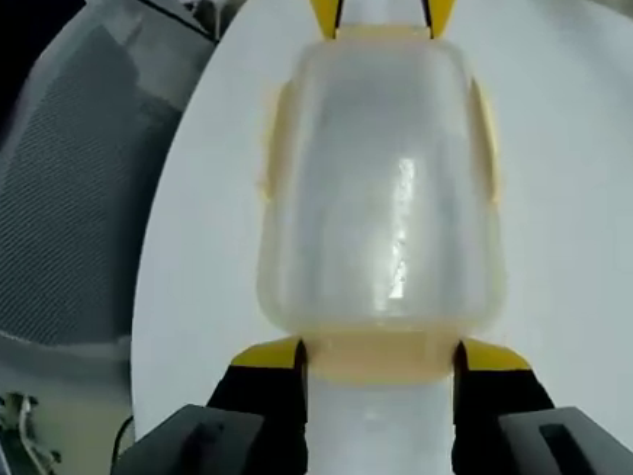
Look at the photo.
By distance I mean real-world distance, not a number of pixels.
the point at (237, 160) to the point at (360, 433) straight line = 24.2 centimetres.
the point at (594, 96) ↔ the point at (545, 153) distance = 14.5 centimetres.
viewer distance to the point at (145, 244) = 26.0 centimetres.
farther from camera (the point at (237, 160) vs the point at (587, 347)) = The point at (237, 160).
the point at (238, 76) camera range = 30.3 centimetres.
